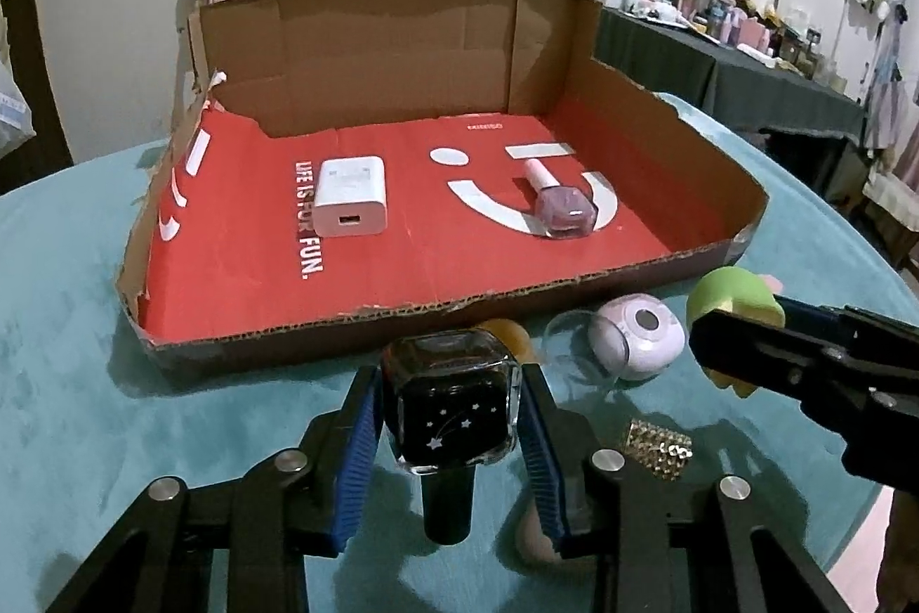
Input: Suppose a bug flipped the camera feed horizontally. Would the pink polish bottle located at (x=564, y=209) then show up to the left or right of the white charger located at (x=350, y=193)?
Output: left
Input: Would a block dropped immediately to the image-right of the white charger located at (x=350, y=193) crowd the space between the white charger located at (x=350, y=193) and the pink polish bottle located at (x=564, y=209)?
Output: yes
